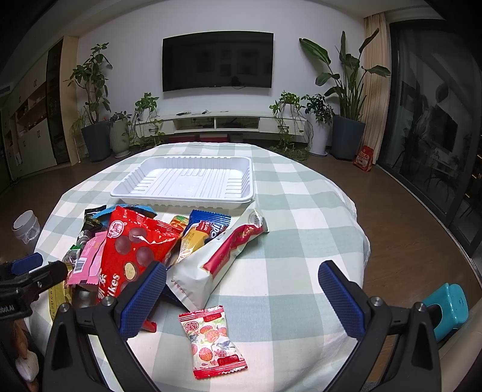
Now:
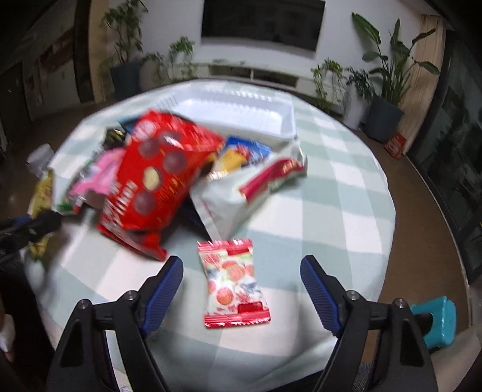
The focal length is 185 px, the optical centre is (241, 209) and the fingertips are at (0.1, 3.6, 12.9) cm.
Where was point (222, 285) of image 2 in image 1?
[202, 346]
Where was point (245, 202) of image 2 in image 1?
[210, 276]
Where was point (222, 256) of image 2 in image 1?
[199, 323]
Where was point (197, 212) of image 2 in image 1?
[172, 291]
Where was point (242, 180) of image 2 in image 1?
[205, 258]
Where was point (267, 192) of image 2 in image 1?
[231, 259]
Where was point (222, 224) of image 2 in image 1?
[194, 297]
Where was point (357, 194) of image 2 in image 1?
[320, 236]
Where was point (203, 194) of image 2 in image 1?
[174, 276]
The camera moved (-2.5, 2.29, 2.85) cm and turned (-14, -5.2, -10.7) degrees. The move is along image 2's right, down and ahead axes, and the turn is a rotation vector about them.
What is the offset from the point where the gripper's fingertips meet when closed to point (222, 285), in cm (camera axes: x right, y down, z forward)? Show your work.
Same point in image 1: (202, 346)
Lens distortion: too large to triangulate
Estimated depth ≈ 11.6 cm
Right of the camera ≈ -1.3 cm
Down from the camera ≈ 5.1 cm
Offset = (right, down, depth) − fingertips = (-1.3, 5.1, 11.6) − (0.1, 3.6, 12.9) = (-1.4, 1.5, -1.3) cm
Between the fingers? maybe
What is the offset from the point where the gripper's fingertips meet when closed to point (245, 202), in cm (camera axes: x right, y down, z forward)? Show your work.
Same point in image 1: (210, 276)
Lens distortion: too large to triangulate
Estimated depth ≈ 15.5 cm
Right of the camera = (x − centre x) × depth ÷ focal length = (245 − 241) × 15.5 ÷ 185 = 0.3 cm
Down from the camera = (y − centre y) × depth ÷ focal length = (202 − 209) × 15.5 ÷ 185 = -0.6 cm
Offset = (right, down, depth) − fingertips = (0.3, -0.6, 15.5) − (0.1, 3.6, 12.9) = (0.2, -4.2, 2.6) cm
Between the fingers? no
